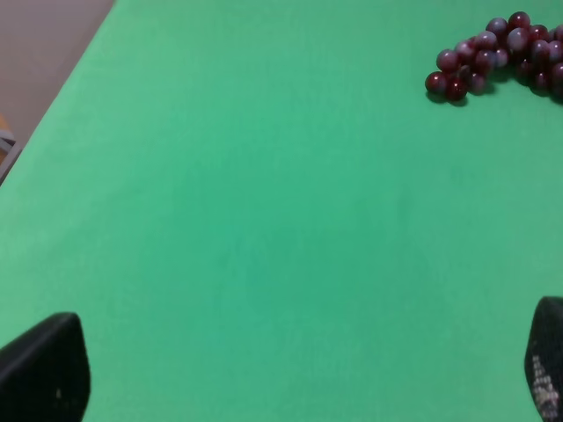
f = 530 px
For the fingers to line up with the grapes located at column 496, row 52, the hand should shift 0.176 metres right.
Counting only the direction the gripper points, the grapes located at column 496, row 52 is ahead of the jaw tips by 0.367 metres.
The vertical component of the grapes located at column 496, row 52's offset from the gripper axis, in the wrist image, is 0.024 metres up.
